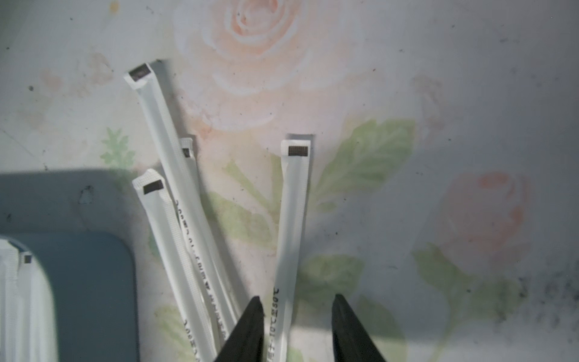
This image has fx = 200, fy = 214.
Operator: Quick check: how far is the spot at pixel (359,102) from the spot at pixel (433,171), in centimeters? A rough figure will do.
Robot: 5 centimeters
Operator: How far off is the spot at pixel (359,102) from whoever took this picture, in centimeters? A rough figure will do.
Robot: 11 centimeters
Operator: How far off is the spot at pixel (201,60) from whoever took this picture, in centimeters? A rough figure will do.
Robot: 12 centimeters
